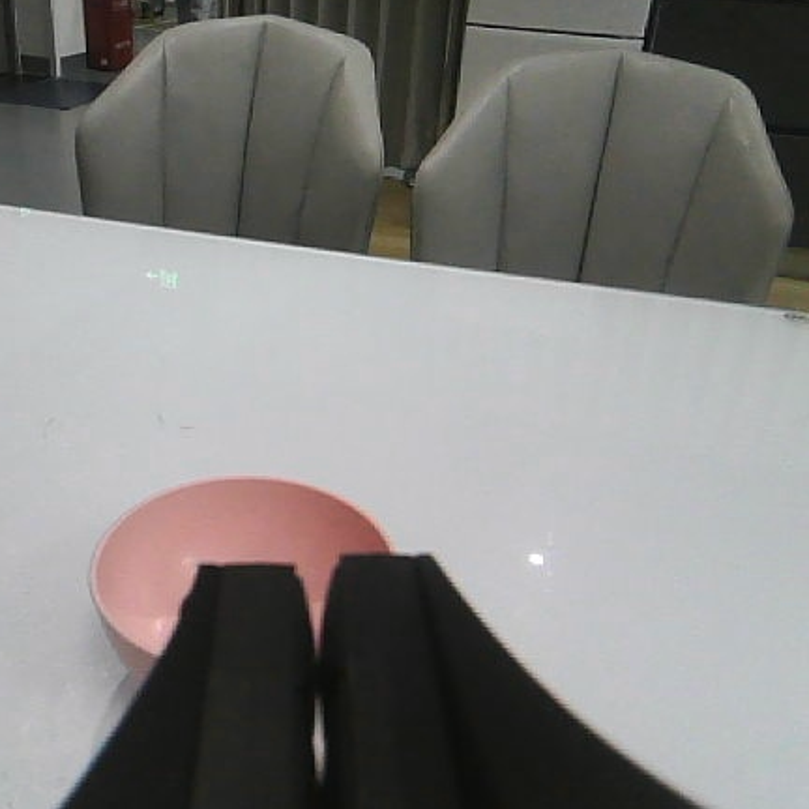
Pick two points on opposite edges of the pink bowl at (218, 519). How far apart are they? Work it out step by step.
True span ≈ 13.0 cm
Opposite edges: (95, 596), (374, 523)
Span in the image = √((374 − 95)² + (596 − 523)²) = 288 px
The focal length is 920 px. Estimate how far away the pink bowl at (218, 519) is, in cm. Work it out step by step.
Distance from the camera = focal length × true span / span in the image = 920 × 13.0 / 288 = 41.5 cm
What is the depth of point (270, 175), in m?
1.42
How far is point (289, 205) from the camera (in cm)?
140.6
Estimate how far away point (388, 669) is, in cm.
9.3
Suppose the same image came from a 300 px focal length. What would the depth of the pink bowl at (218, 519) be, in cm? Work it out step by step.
Distance from the camera = focal length × true span / span in the image = 300 × 13.0 / 288 = 13.5 cm
